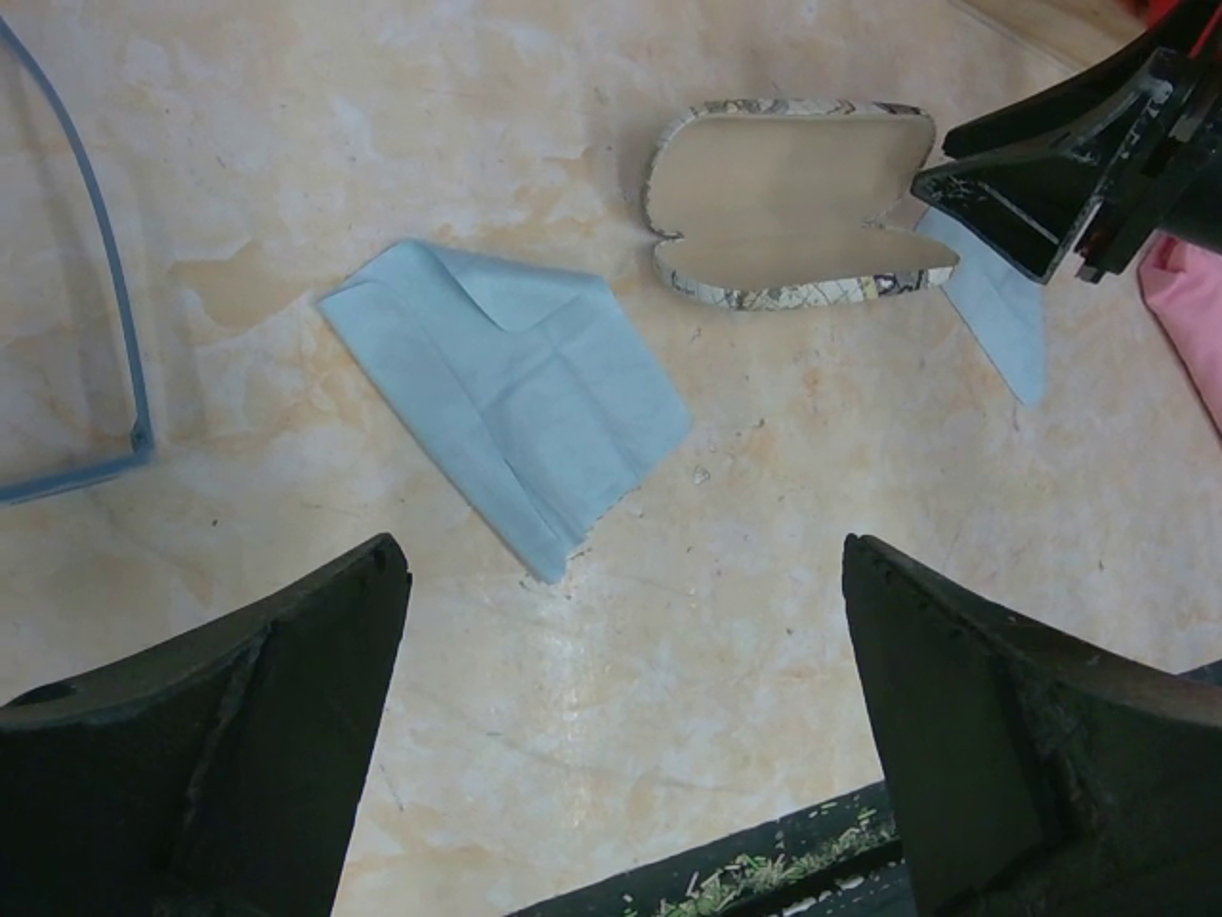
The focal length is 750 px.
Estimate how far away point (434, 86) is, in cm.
29.7
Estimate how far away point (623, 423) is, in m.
0.325
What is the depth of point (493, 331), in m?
0.299
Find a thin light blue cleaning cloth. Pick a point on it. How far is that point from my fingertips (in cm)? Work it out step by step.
Where the fingertips would meet: at (625, 556), depth: about 14.9 cm
Thin light blue cleaning cloth: at (516, 367), depth: about 30.3 cm
Ahead = object depth - fingertip depth = 30.3 - 14.9 = 15.4 cm
Right of the fingertips: about -4.3 cm
Down from the fingertips: about -5.6 cm
Distance = sqrt(ahead^2 + right^2 + down^2) = sqrt(15.4^2 + (-4.3)^2 + (-5.6)^2) = 16.9 cm
